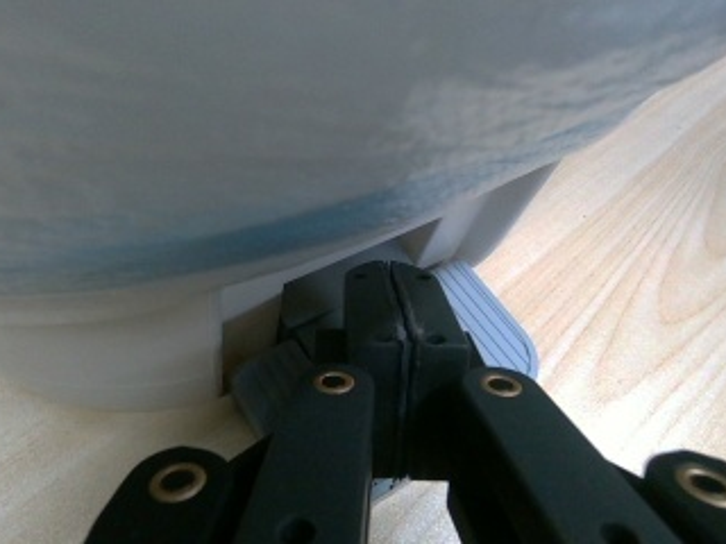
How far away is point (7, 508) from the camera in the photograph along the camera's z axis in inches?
3.58

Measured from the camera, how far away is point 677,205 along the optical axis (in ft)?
0.625

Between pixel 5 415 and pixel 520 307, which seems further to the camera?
pixel 520 307

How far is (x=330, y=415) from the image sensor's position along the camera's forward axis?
6.2cm

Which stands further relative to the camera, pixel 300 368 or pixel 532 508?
pixel 300 368

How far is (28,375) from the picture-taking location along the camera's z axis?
0.092m

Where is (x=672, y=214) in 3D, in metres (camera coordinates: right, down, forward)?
(0.115, -0.022, 0.187)

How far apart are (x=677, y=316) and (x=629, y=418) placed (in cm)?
4.5

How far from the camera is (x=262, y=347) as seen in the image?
0.316ft

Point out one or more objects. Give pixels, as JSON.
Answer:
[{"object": "pedal", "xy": [475, 325]}]

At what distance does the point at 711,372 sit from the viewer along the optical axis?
0.145 m

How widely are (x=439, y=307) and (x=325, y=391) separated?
0.028 metres

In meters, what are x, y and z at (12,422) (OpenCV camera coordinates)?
(-0.074, 0.032, 0.100)

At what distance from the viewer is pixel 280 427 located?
60mm

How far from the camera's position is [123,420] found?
10.5 centimetres

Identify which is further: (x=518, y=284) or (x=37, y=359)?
(x=518, y=284)

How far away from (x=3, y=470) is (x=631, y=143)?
0.238 meters

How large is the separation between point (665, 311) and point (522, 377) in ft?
0.359
